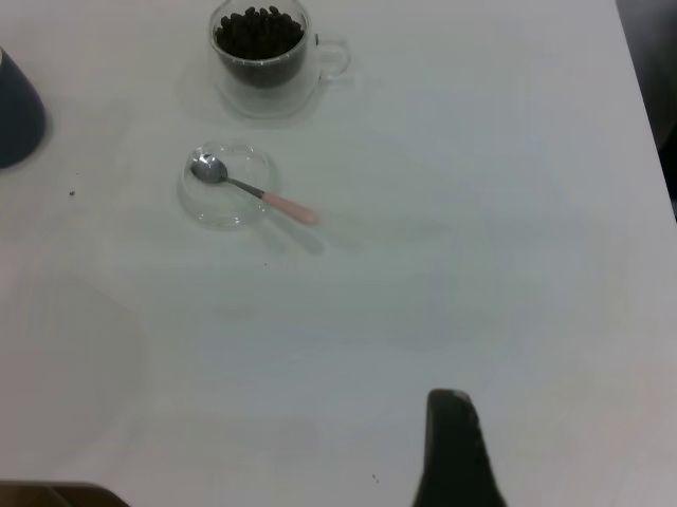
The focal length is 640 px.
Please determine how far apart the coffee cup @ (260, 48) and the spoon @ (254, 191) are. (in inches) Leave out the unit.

4.9

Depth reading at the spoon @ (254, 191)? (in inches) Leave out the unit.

21.7

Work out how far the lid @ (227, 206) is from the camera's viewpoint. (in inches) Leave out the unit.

21.5

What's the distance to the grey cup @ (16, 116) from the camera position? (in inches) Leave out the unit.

21.3

